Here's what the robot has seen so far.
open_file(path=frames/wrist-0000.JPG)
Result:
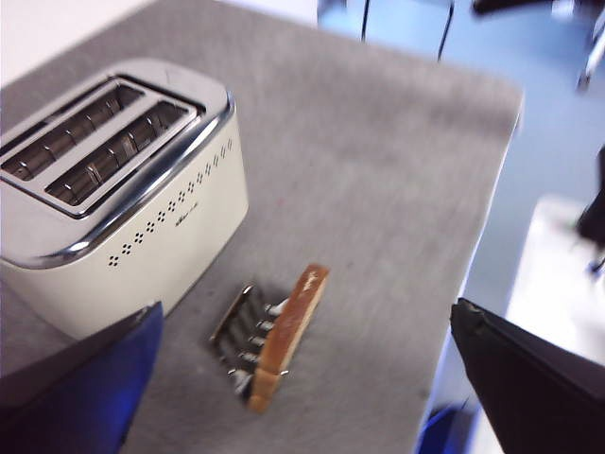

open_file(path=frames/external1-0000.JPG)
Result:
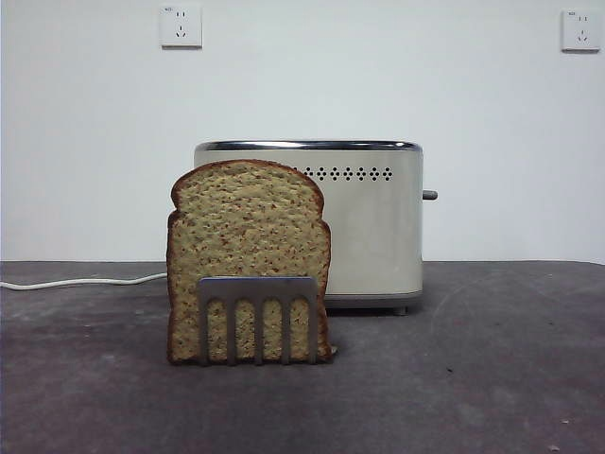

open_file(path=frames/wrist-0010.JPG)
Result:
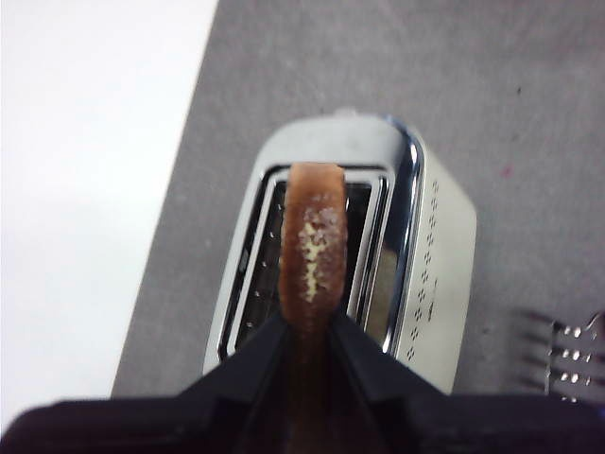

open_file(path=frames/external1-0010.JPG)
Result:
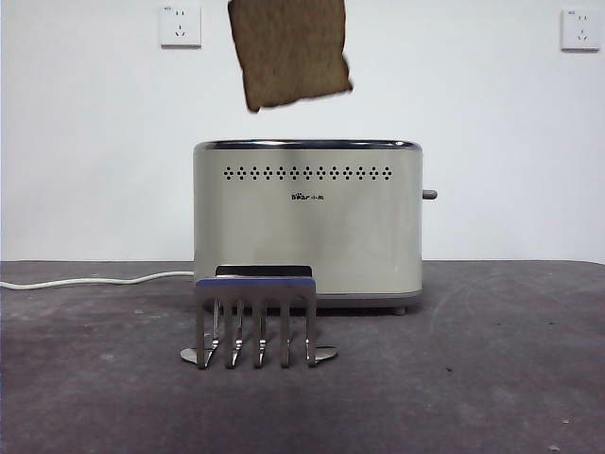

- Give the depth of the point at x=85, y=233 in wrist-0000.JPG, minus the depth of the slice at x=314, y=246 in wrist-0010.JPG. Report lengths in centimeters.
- 21.4 centimetres.
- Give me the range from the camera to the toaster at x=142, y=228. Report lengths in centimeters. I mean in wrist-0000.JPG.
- 35.8 centimetres.
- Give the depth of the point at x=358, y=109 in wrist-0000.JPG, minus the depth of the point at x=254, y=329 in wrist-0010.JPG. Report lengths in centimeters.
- 36.2 centimetres.
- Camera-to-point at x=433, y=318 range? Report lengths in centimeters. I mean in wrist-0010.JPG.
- 32.3 centimetres.
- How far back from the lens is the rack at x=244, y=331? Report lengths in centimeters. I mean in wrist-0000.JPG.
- 46.4 centimetres.
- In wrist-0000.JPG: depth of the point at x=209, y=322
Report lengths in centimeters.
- 47.2 centimetres.
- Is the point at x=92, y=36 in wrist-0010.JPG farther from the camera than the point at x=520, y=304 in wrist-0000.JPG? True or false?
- True.
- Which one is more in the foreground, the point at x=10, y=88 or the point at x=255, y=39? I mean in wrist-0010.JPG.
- The point at x=10, y=88.
